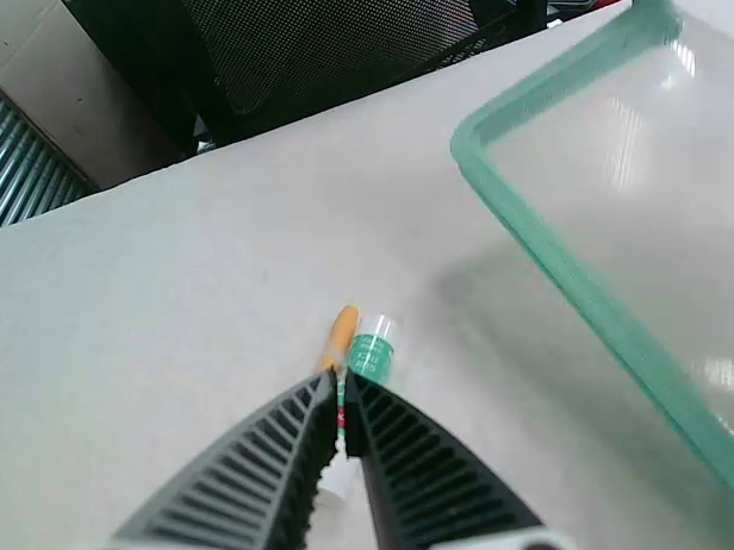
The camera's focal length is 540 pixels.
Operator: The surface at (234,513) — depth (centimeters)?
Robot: 8.5 cm
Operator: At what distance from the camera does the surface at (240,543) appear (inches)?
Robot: 3.2 in
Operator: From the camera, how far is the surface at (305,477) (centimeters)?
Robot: 9.7 cm
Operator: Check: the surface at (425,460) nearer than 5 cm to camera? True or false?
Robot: false
